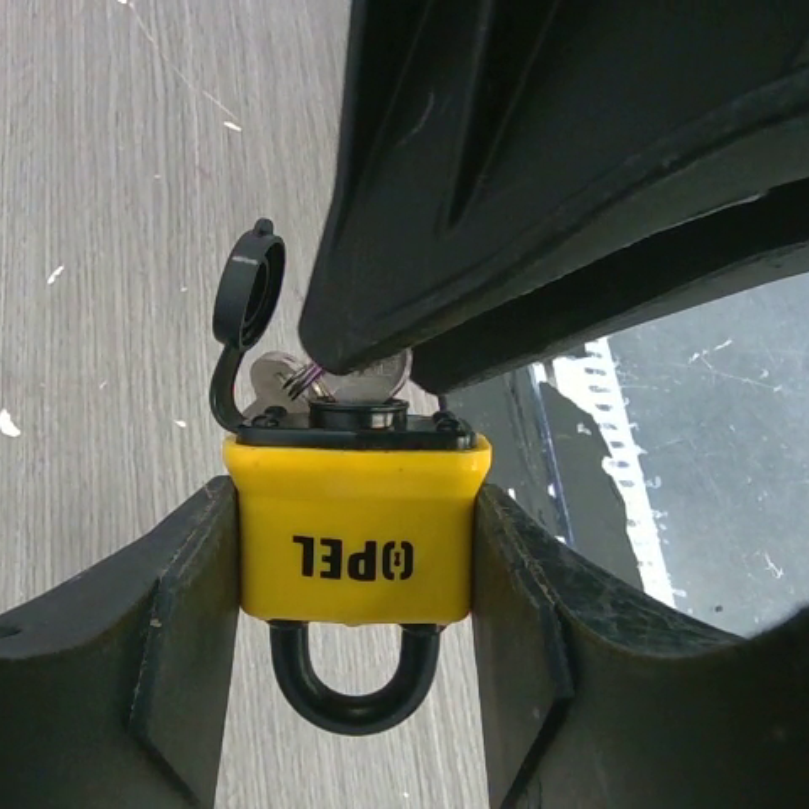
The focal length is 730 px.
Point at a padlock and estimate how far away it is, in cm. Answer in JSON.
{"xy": [356, 476], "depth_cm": 12.8}
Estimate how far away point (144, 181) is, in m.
0.322
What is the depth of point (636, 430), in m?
0.419
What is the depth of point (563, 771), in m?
0.074
